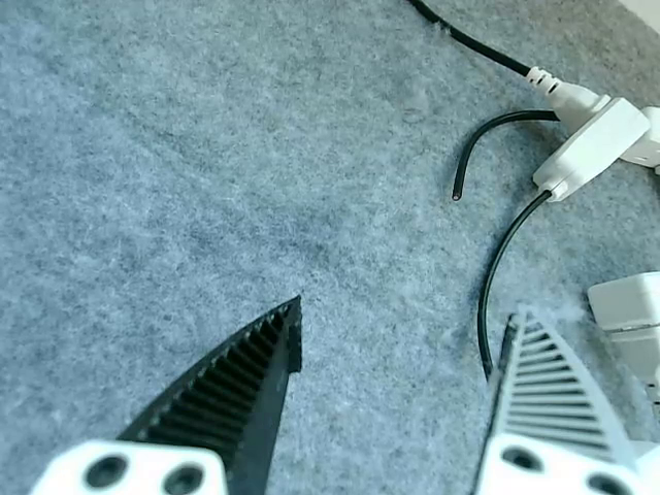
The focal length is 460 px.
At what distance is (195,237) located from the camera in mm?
160

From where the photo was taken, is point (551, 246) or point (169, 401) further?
point (551, 246)

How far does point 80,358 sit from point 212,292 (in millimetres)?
42

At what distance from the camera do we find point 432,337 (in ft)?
0.58

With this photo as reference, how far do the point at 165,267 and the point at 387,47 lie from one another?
14.9 centimetres

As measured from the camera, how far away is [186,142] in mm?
171

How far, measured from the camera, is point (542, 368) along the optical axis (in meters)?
0.10

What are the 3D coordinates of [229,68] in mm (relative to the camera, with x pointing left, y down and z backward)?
(41, -73, -189)

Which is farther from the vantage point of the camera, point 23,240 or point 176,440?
point 23,240

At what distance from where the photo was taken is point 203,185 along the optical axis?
0.551ft

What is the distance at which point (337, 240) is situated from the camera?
0.585 feet

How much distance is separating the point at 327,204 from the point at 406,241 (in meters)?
0.04

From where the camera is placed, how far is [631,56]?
0.30 metres

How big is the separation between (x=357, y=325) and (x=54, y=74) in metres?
0.14

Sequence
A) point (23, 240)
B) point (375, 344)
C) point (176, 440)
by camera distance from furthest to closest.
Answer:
point (375, 344), point (23, 240), point (176, 440)

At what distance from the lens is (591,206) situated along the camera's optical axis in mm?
236

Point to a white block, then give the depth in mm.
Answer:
[608, 134], 205 mm

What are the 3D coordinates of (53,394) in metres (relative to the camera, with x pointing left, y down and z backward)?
(0.078, 0.041, -0.131)
